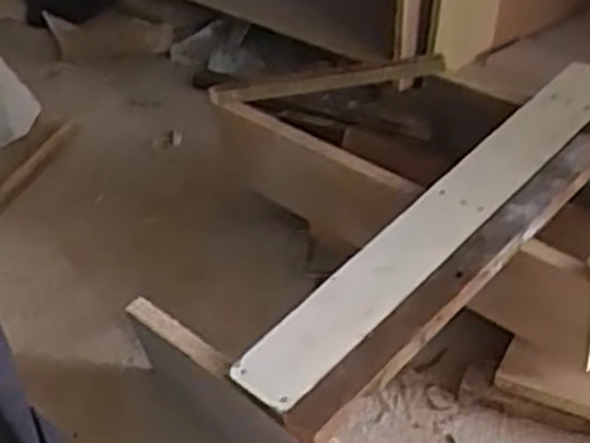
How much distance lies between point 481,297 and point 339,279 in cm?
14.6

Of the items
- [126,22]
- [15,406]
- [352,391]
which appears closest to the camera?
[15,406]

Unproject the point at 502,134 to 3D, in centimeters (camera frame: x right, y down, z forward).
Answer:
(21.5, -9.0, 90.2)

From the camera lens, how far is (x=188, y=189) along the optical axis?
1168mm

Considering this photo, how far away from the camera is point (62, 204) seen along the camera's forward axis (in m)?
1.195

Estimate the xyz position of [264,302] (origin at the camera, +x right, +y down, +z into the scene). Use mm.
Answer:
(-33, 87, 933)

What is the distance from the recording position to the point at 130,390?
33.99 inches

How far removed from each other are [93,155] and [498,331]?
25.23 inches

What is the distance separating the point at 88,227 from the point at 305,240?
0.929 ft

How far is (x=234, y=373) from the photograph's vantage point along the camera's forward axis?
0.696 meters

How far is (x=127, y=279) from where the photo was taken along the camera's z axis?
997 millimetres

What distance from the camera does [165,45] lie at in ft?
5.654

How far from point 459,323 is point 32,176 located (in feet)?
2.052

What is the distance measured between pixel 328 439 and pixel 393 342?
0.096 m

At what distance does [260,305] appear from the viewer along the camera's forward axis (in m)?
0.933

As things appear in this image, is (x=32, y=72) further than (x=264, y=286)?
Yes

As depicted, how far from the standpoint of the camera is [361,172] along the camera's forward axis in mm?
909

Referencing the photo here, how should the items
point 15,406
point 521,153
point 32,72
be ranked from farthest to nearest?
point 32,72
point 521,153
point 15,406

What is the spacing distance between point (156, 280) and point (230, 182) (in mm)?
194

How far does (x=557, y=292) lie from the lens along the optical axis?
778mm

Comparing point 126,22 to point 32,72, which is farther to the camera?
point 126,22

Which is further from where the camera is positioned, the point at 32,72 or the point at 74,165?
the point at 32,72

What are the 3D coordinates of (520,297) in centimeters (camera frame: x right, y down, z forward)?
(20.8, 7.1, 80.7)
